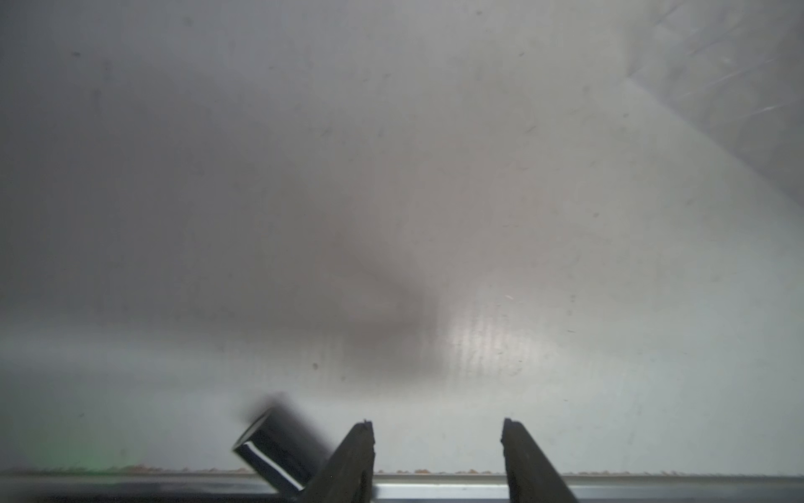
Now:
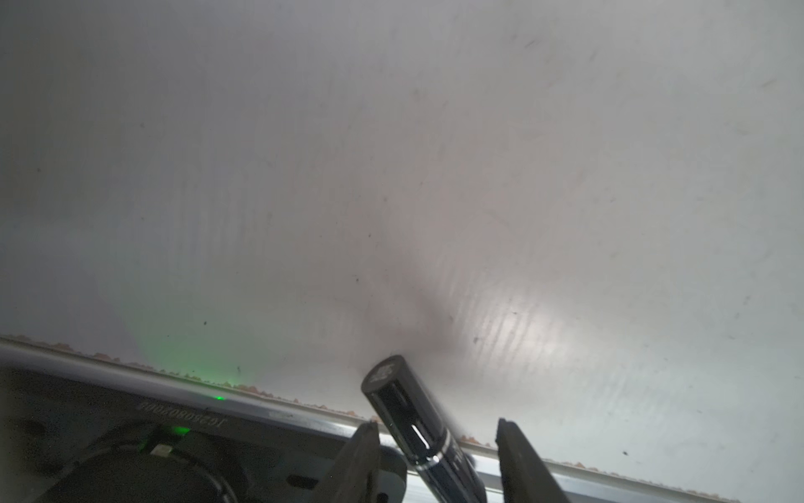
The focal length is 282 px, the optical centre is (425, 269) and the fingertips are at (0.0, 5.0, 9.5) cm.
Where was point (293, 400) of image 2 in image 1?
[182, 469]
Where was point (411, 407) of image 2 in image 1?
[282, 452]
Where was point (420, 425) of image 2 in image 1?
[296, 467]
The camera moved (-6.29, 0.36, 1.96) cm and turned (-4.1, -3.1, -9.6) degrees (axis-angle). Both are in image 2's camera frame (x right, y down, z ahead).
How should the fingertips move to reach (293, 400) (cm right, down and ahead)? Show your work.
Same point in image 1: (182, 469)
Lens distortion: small
With the camera's turn undone = (182, 469) rotated by (4.1, 3.1, 9.6) degrees = (191, 395)
Parallax in x = 191 - 293 = -102 px
Pixels from centre = 191 - 425 = -234 px
Depth = (focal length × move right - pixels from centre × move ahead) / parallax = (282 × (-6.29) - (-234) × 1.96) / (-102) = (-1773.78 - (-458.64)) / (-102) = -1315.14 / (-102) = 12.9 cm
Right of the camera ≈ -6.1 cm
Down from the camera ≈ 5.6 cm
From the fingertips = (right, down, depth) - fingertips = (-6.1, 5.6, 12.9) - (0.0, 5.0, 9.5) = (-6.1, 0.6, 3.4) cm
If I closed now, would that point be between the fingertips? no
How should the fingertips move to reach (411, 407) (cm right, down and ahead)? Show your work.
Same point in image 1: (282, 452)
Lens distortion: small
With the camera's turn undone = (282, 452) rotated by (4.1, 3.1, 9.6) degrees = (281, 397)
Parallax in x = 281 - 411 = -130 px
Pixels from centre = 281 - 425 = -144 px
Depth = (focal length × move right - pixels from centre × move ahead) / parallax = (282 × (-6.29) - (-144) × 1.96) / (-130) = (-1773.78 - (-282.24)) / (-130) = -1491.54 / (-130) = 11.5 cm
Right of the camera ≈ -0.6 cm
Down from the camera ≈ 5.2 cm
From the fingertips = (right, down, depth) - fingertips = (-0.6, 5.2, 11.5) - (0.0, 5.0, 9.5) = (-0.6, 0.2, 2.0) cm
If I closed now, would that point be between the fingertips? no
